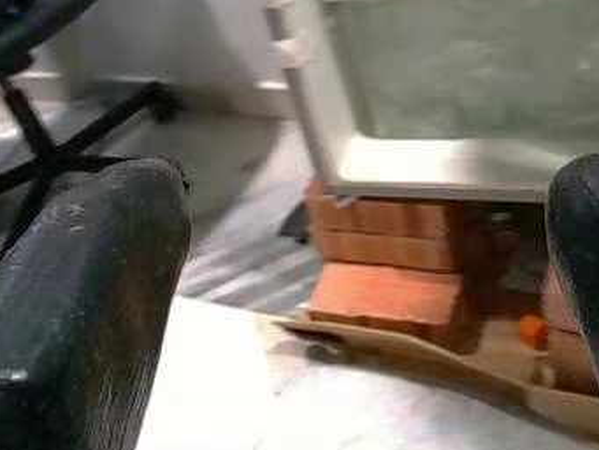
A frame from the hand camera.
For the spot at (x=368, y=347) versus the spot at (x=570, y=442), the deeper object is the spot at (x=368, y=347).
For the spot at (x=420, y=46) versus the spot at (x=371, y=319), the deeper object is the spot at (x=371, y=319).
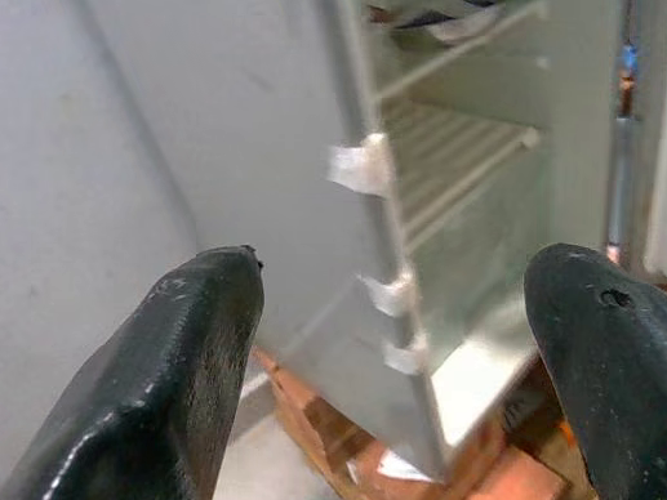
For the spot at (x=94, y=178) versus the spot at (x=290, y=72), the deeper object is the spot at (x=94, y=178).
For the spot at (x=603, y=437) versus the spot at (x=605, y=161), the deeper object is the spot at (x=605, y=161).
